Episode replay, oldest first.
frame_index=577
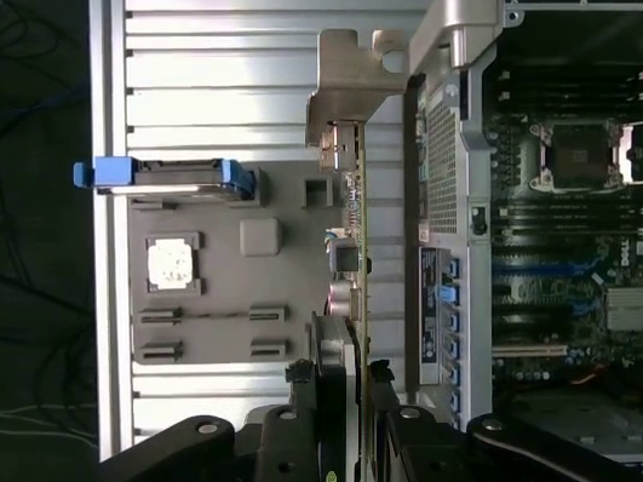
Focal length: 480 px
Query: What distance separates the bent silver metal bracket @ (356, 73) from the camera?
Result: Maybe 12.5 cm.
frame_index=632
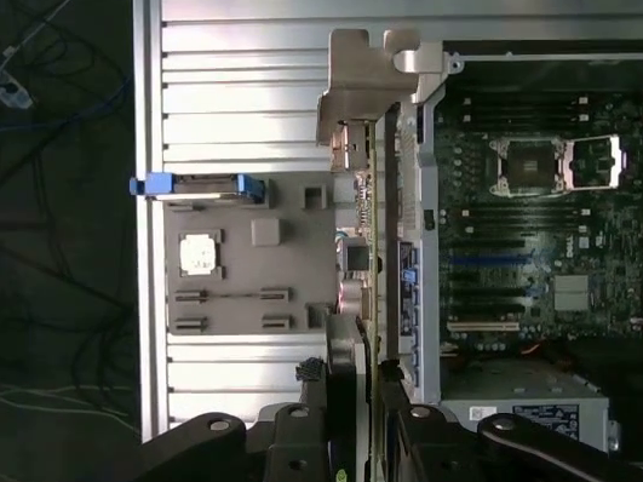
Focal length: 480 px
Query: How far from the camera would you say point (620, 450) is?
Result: Somewhere near 45.4 cm.
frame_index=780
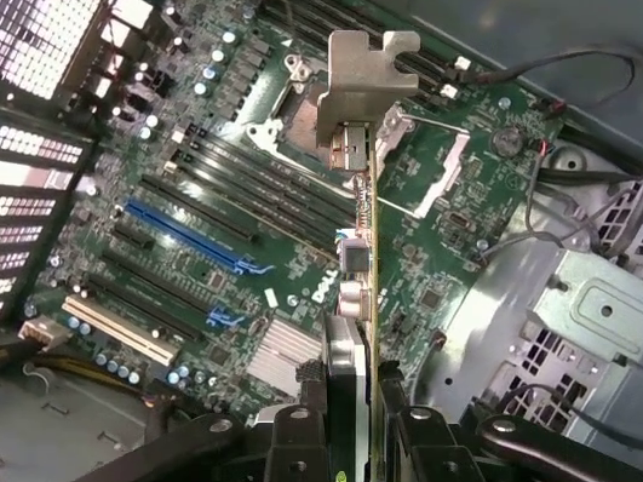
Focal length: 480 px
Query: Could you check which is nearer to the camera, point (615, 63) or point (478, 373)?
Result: Closer: point (615, 63)
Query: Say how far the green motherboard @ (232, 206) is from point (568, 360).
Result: About 24.5 cm.
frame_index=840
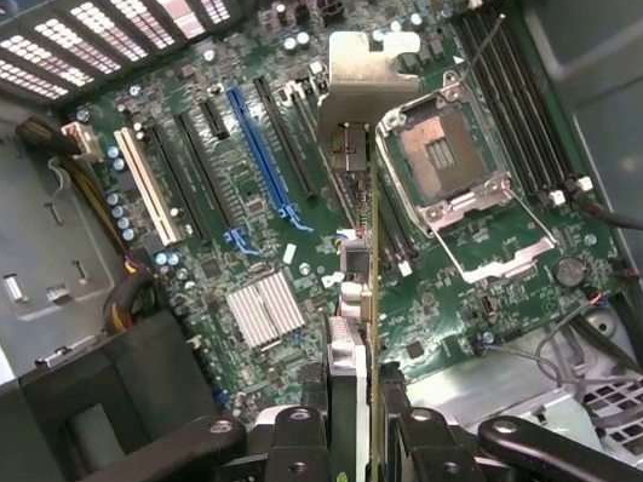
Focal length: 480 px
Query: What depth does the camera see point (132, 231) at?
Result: Roughly 33.5 cm.
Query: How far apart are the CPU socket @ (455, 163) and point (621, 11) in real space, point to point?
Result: Approximately 12.7 cm.
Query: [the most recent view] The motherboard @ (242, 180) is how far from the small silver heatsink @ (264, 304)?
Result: They're about 8.9 cm apart.
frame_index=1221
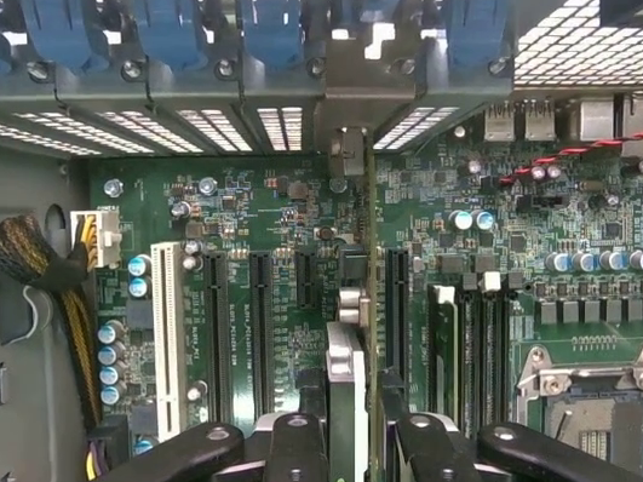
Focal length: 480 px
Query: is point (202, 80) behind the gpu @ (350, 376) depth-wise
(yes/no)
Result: No
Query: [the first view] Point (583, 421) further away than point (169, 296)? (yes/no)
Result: No
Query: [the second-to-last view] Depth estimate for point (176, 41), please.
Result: Around 32.2 cm.
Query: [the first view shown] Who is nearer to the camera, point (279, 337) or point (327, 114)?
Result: Point (327, 114).
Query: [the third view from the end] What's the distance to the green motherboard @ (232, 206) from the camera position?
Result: 34.0 cm or so.
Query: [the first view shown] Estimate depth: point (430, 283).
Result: It's roughly 48.8 cm from the lens.
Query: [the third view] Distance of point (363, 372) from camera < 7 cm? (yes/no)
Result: No
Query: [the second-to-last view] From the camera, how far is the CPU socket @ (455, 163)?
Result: Close to 33.4 cm.
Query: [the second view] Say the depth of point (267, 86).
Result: Approximately 61.7 cm.
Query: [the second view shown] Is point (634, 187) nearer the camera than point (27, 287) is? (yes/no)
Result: Yes
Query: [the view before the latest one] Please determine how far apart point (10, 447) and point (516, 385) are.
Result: About 31.8 cm apart.
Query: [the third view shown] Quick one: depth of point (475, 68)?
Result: The depth is 32.9 cm.
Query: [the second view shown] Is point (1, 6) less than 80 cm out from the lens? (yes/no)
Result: No
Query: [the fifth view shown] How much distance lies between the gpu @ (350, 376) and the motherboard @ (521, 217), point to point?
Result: About 13.2 cm, straight-line.
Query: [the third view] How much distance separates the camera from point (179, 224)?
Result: Its depth is about 34.2 cm.
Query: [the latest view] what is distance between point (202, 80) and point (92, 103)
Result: 2.7 cm or so.
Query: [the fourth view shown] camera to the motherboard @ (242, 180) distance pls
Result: 33.9 cm from the camera.
